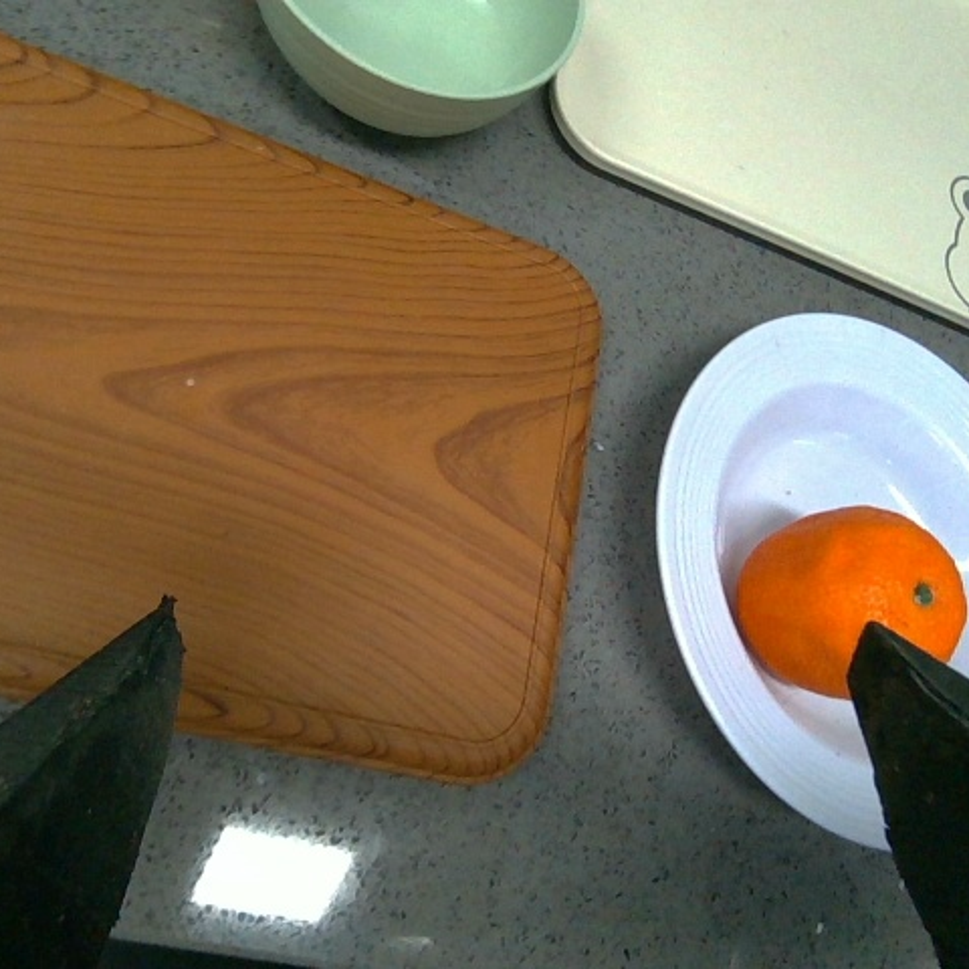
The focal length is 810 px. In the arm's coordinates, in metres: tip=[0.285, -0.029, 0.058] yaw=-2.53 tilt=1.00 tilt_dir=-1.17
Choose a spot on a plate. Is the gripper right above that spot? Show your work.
Plate: pixel (822, 412)
Going straight down, the gripper lands at: (287, 782)
Offset right in the picture ≈ 0.220 m
Offset up in the picture ≈ 0.163 m
Picture right, in the arm's axes = (cos(yaw), sin(yaw)) = (cos(-2.53), sin(-2.53)) = (-0.819, -0.574)
Picture up, in the arm's axes = (-sin(yaw), cos(yaw)) = (0.574, -0.819)
Move = offset right · picture right + offset up · picture up = 0.220 · (-0.819, -0.574) + 0.163 · (0.574, -0.819) = (-0.087, -0.260) m
Goal = tip + move = (0.285, -0.029) + (-0.087, -0.260) = (0.198, -0.289) m
Length of the move = √((-0.087)² + (-0.260)²) = 0.274 m
Lined up (within 0.02 m)? 0.274 ≥ 0.02, so no
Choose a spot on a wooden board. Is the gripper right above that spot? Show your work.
Wooden board: pixel (126, 352)
Going straight down, the gripper lands at: (287, 782)
Offset right in the picture ≈ -0.070 m
Offset up in the picture ≈ 0.131 m
Picture right, in the arm's axes = (cos(yaw), sin(yaw)) = (cos(-2.53), sin(-2.53)) = (-0.819, -0.574)
Picture up, in the arm's axes = (-sin(yaw), cos(yaw)) = (0.574, -0.819)
Move = offset right · picture right + offset up · picture up = -0.070 · (-0.819, -0.574) + 0.131 · (0.574, -0.819) = (0.133, -0.067) m
Goal = tip + move = (0.285, -0.029) + (0.133, -0.067) = (0.418, -0.096) m
Length of the move = √(0.133² + (-0.067)²) = 0.149 m
Lined up (within 0.02 m)? 0.149 ≥ 0.02, so no
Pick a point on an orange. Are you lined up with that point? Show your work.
Orange: pixel (834, 570)
Going straight down, the gripper lands at: (287, 782)
Offset right in the picture ≈ 0.177 m
Offset up in the picture ≈ 0.073 m
Picture right, in the arm's axes = (cos(yaw), sin(yaw)) = (cos(-2.53), sin(-2.53)) = (-0.819, -0.574)
Picture up, in the arm's axes = (-sin(yaw), cos(yaw)) = (0.574, -0.819)
Move = offset right · picture right + offset up · picture up = 0.177 · (-0.819, -0.574) + 0.073 · (0.574, -0.819) = (-0.103, -0.161) m
Goal = tip + move = (0.285, -0.029) + (-0.103, -0.161) = (0.182, -0.190) m
Length of the move = √((-0.103)² + (-0.161)²) = 0.191 m
Lined up (within 0.02 m)? 0.191 ≥ 0.02, so no
